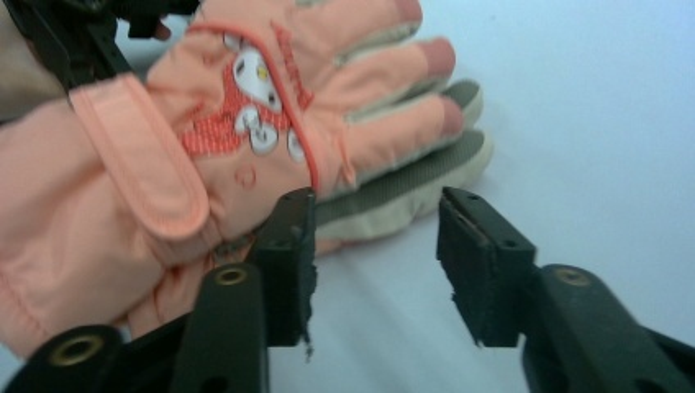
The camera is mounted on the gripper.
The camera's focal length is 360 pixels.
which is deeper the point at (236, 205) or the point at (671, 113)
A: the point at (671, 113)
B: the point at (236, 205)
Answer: A
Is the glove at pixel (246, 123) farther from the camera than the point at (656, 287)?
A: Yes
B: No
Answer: B
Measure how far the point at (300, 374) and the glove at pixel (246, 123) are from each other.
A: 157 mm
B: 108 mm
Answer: B
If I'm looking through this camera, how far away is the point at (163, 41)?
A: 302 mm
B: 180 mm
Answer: A
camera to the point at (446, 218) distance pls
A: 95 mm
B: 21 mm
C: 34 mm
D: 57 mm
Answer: A
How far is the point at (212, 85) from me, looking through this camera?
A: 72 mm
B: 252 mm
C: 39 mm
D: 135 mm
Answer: D
